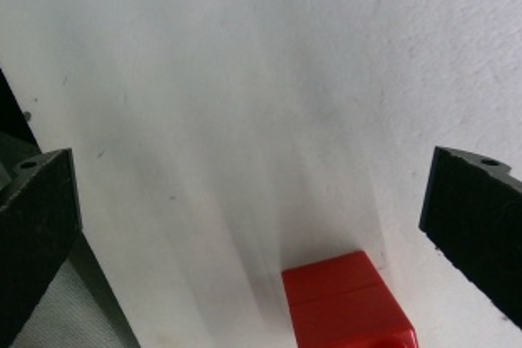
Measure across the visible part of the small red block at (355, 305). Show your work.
Actual size ≈ 3.1 cm
Edge pixels: (291, 320), (394, 297)
Size in pixels = √((394 - 291)² + (320 - 297)²) = 106 px
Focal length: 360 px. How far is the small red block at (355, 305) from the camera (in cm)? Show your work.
Depth = focal length · actual size / size in pixels = 360 · 3.1 / 106 = 10.5 cm
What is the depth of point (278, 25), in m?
0.111
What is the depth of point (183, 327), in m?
0.142
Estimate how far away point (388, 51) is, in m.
0.113
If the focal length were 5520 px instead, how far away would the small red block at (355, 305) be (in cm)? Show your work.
Depth = focal length · actual size / size in pixels = 5520 · 3.1 / 106 = 161.4 cm
